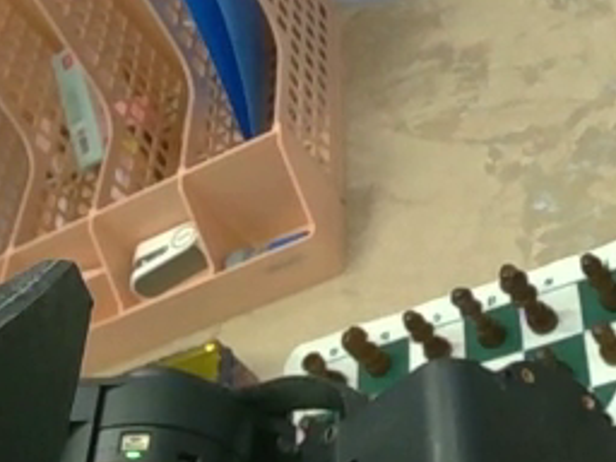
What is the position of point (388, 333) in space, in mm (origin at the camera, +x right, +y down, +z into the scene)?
(52, 64, 664)

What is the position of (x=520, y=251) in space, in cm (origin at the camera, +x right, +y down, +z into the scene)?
(13.4, 1.2, 64.6)

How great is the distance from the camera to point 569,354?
22.74 inches

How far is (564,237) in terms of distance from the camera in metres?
0.64

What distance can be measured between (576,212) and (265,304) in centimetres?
23.2

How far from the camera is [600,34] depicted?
733mm

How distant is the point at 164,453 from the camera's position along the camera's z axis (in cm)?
28.1

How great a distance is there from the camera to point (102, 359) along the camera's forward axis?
80.0 centimetres

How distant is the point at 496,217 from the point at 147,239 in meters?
0.26

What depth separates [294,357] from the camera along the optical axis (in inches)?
27.56

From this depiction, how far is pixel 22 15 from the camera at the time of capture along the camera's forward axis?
948mm

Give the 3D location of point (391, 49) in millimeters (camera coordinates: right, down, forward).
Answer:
(70, -152, 867)

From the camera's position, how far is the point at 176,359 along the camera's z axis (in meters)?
0.68

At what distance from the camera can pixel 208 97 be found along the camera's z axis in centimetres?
83.4

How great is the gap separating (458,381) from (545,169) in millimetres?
446
